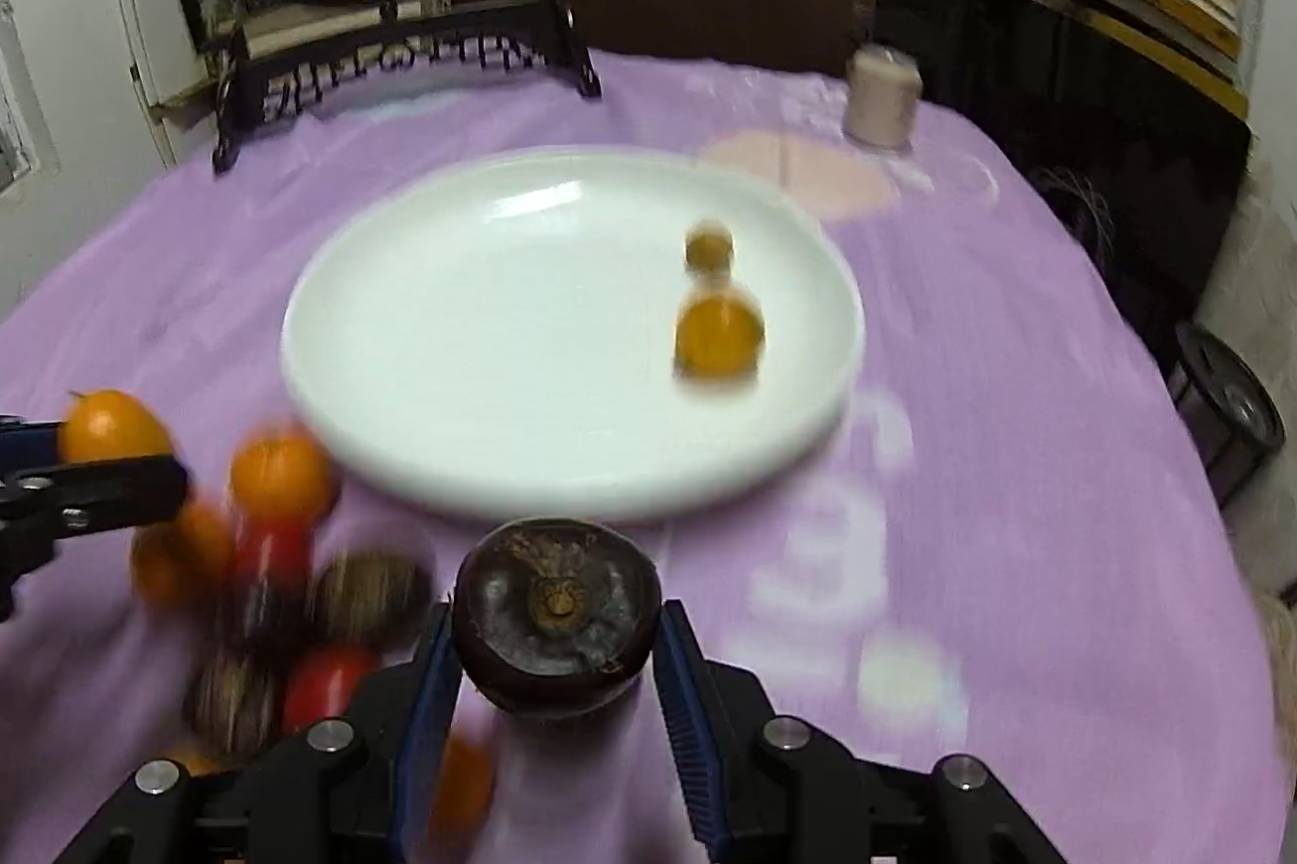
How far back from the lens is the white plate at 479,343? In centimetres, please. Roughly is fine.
27 centimetres from the camera.

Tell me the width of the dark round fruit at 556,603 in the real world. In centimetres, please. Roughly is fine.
I'd say 4 centimetres.

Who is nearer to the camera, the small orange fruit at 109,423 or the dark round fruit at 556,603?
The dark round fruit is closest.

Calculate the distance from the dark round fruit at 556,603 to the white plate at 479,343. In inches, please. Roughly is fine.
7 inches

